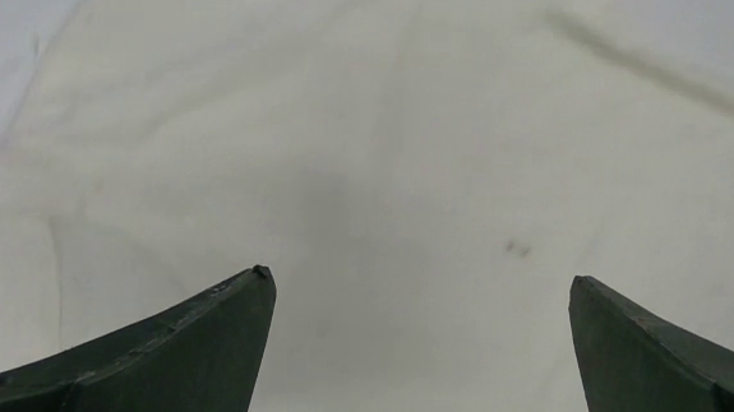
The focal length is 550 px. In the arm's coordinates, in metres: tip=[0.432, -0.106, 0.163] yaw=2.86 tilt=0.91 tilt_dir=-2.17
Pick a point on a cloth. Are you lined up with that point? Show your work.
Cloth: pixel (322, 110)
Going straight down, the gripper lands at: (325, 244)
Gap right in the picture ≈ -0.002 m
Gap up in the picture ≈ 0.069 m
Picture right, in the arm's axes = (cos(yaw), sin(yaw)) = (cos(2.86), sin(2.86)) = (-0.961, 0.278)
Picture up, in the arm's axes = (-sin(yaw), cos(yaw)) = (-0.278, -0.961)
Move = gap right × picture right + gap up × picture up = -0.002 × (-0.961, 0.278) + 0.069 × (-0.278, -0.961) = (-0.017, -0.067) m
New position = tip + move = (0.432, -0.106) + (-0.017, -0.067) = (0.415, -0.173) m
Distance to move = √((-0.017)² + (-0.067)²) = 0.069 m
Lined up (within 0.02 m)? 0.069 ≥ 0.02, so no
